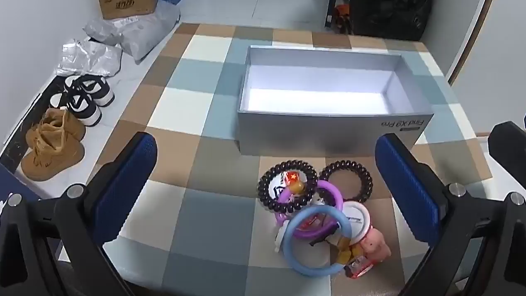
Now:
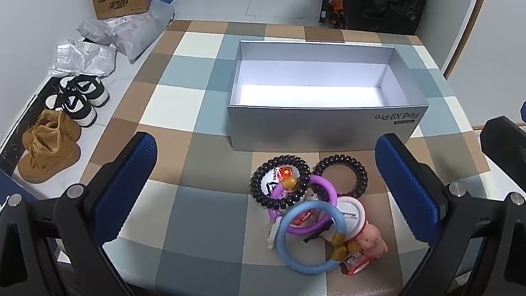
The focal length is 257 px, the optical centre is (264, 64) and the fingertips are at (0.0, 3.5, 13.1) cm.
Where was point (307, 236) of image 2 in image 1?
[313, 239]
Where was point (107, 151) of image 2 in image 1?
[111, 152]
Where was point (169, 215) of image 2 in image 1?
[176, 217]
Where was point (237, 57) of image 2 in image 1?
[247, 62]
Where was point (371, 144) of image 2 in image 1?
[372, 145]
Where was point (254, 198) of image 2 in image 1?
[262, 202]
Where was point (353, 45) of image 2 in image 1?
[360, 53]
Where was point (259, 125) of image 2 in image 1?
[267, 130]
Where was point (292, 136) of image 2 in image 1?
[300, 142]
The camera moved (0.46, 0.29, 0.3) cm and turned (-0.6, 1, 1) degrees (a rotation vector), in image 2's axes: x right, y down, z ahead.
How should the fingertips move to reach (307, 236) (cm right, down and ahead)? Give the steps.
In image 1: (313, 239)
Lens distortion: too large to triangulate
Estimated depth ≈ 17.0 cm
Right of the camera ≈ 3.4 cm
Down from the camera ≈ 13.7 cm
From the fingertips = (right, down, depth) - fingertips = (3.4, 13.7, 17.0) - (0.0, 3.5, 13.1) = (3.4, 10.2, 3.9) cm
If I closed now, would that point be between the fingertips? no
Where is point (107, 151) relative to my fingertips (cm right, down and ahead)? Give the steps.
In image 1: (111, 152)
Lens distortion: too large to triangulate
Estimated depth ≈ 21.9 cm
Right of the camera ≈ -16.4 cm
Down from the camera ≈ 9.1 cm
From the fingertips = (right, down, depth) - fingertips = (-16.4, 9.1, 21.9) - (0.0, 3.5, 13.1) = (-16.4, 5.6, 8.8) cm
If I closed now, would that point be between the fingertips? no
